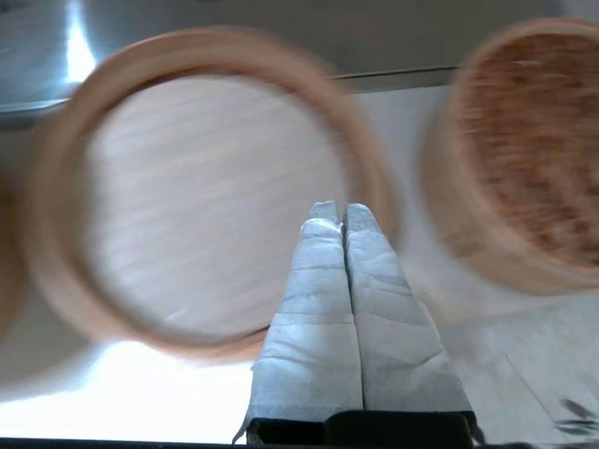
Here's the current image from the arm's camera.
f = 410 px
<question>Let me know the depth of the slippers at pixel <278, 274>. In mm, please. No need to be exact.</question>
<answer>The camera can't see the slippers from here.</answer>
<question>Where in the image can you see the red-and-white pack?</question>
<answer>I don't see a red-and-white pack.</answer>
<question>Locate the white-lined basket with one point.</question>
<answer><204, 186></answer>
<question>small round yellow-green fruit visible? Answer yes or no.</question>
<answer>No</answer>
